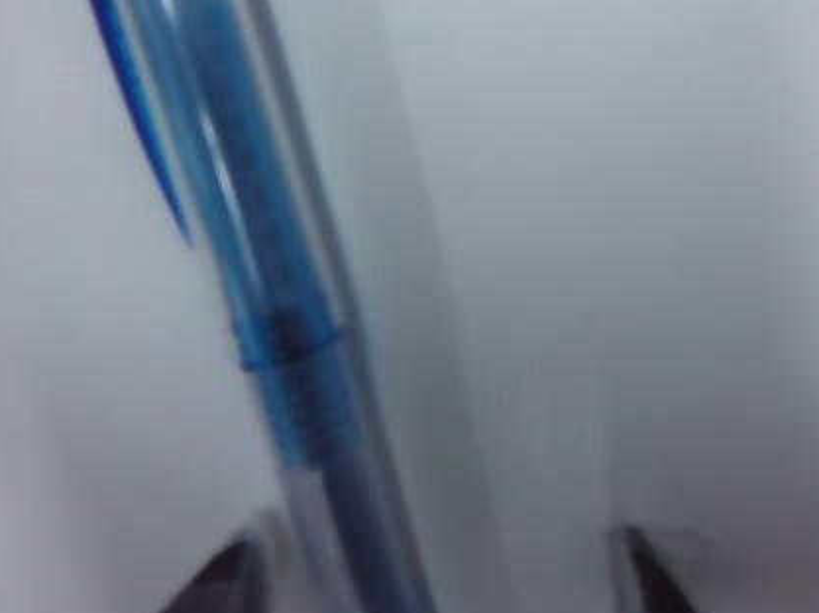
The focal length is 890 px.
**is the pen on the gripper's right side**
no

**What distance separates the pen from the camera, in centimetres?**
9.2

